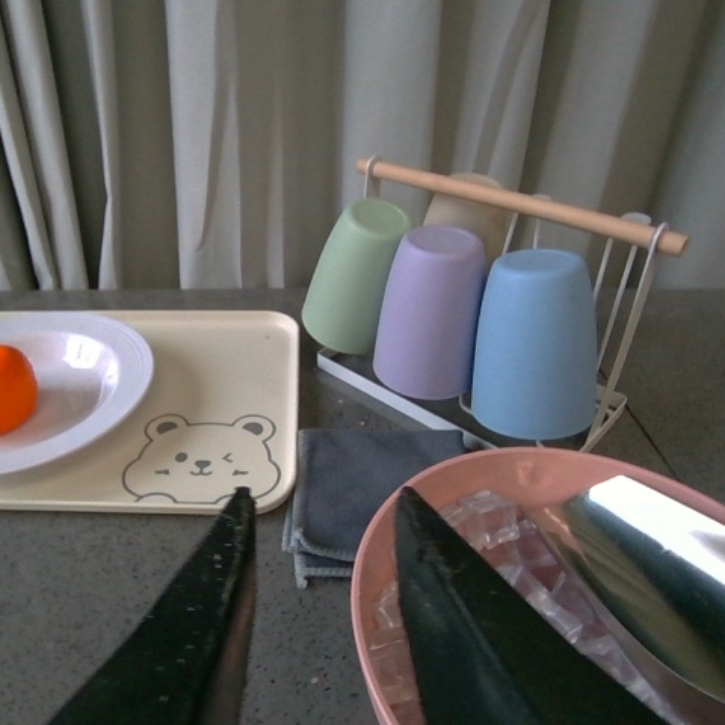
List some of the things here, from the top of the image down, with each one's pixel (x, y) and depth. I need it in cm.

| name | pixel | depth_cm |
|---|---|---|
| green cup | [342, 305] | 45.6 |
| purple cup | [428, 322] | 39.6 |
| blue cup | [535, 372] | 36.2 |
| gray cloth | [345, 476] | 41.7 |

